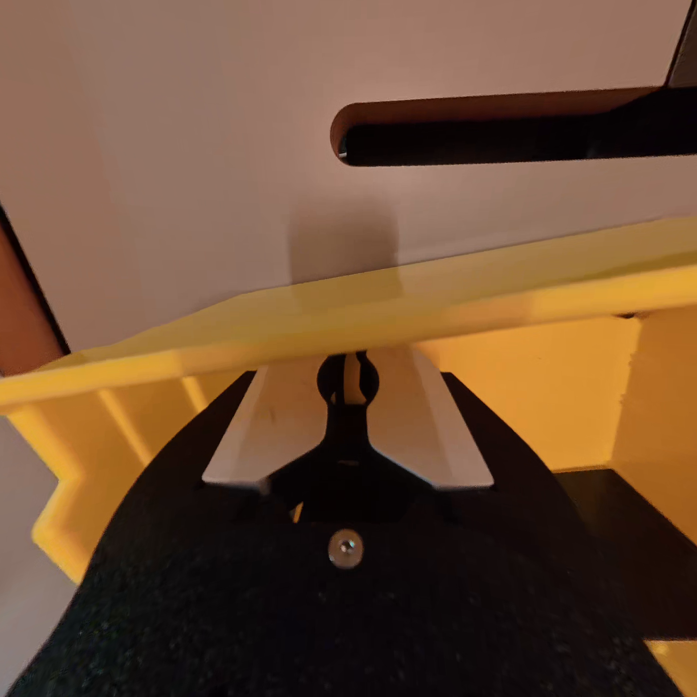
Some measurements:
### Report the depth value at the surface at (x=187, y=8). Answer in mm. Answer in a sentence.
The distance from the camera to the surface at (x=187, y=8) comes out to 102 mm.

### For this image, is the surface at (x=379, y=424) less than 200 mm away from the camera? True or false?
true

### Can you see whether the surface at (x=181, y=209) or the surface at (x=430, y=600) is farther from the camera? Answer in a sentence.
In terms of distance to the camera, between the surface at (x=181, y=209) and the surface at (x=430, y=600) the larger belongs to the surface at (x=181, y=209).

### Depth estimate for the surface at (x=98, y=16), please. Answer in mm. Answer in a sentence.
In camera coordinates, the surface at (x=98, y=16) has a depth of 104 mm.

